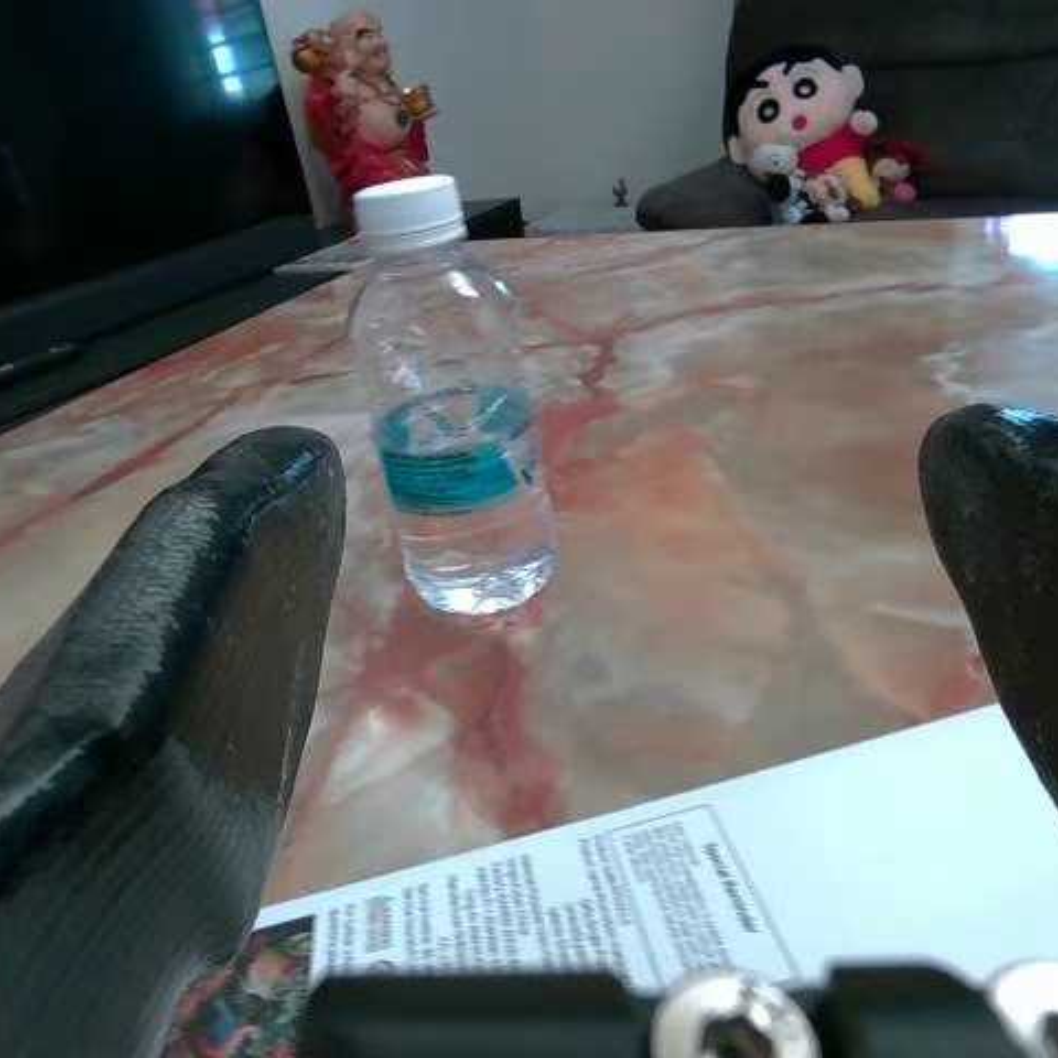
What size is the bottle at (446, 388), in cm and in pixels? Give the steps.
Actual size ≈ 13.6 cm
Edge pixels: (405, 182), (491, 612)
Size in pixels = sqrt((491 - 405)^2 + (612 - 182)^2) = 439 px
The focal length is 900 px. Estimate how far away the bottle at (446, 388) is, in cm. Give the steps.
Depth = focal length * actual size / size in pixels = 900 * 13.6 / 439 = 27.9 cm
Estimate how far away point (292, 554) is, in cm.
8.0
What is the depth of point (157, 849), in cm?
6.2
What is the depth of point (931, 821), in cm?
20.0
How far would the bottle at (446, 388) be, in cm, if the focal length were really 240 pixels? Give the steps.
Depth = focal length * actual size / size in pixels = 240 * 13.6 / 439 = 7.4 cm
